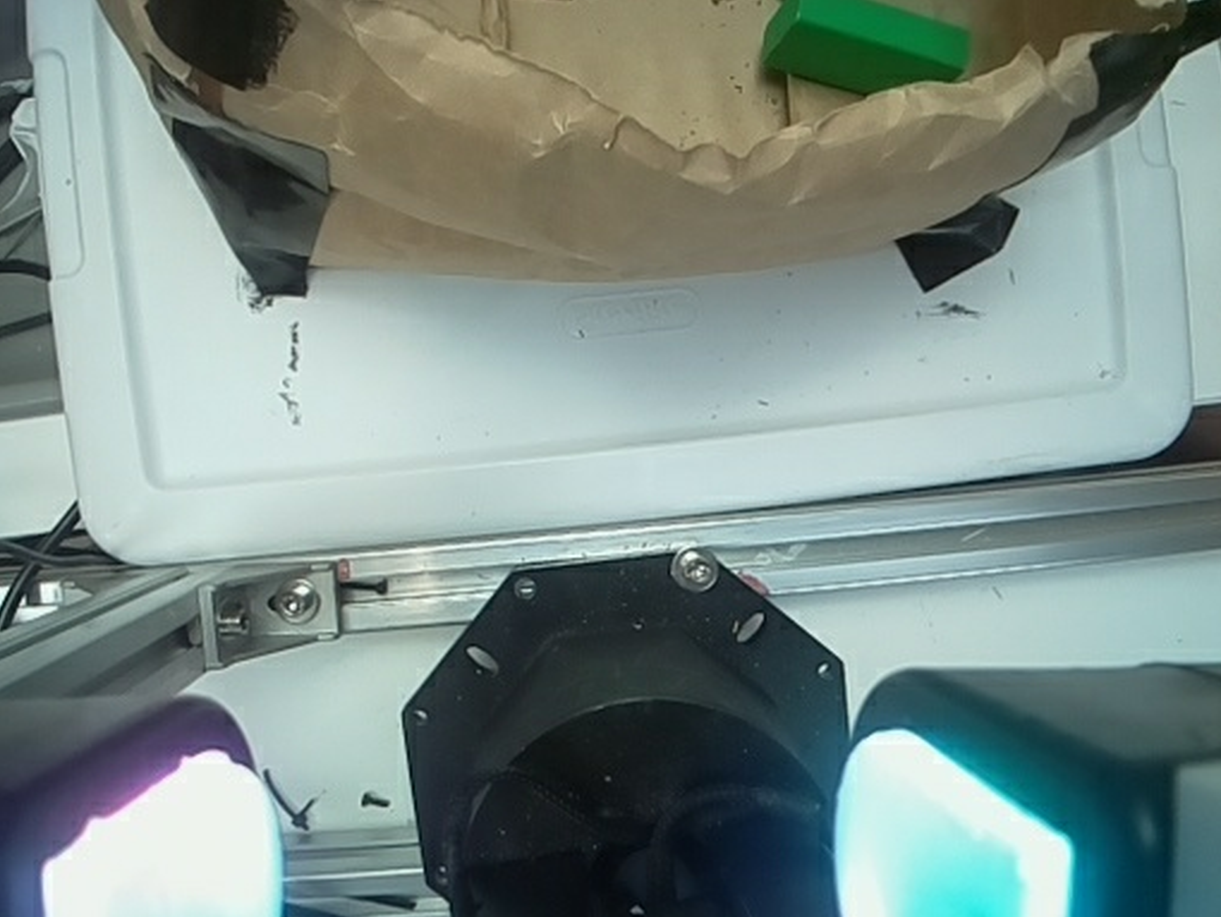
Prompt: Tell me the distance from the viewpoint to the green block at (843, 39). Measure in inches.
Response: The camera is 9.9 inches from the green block at (843, 39).

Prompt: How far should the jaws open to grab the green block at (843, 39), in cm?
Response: Looks like 2.9 centimeters.

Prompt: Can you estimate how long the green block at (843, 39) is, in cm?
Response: I'd put the green block at (843, 39) at 6.6 centimeters.

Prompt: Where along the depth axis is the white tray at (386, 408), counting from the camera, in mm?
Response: That's 298 millimeters.

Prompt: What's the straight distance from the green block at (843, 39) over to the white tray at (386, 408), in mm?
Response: ~202 millimeters

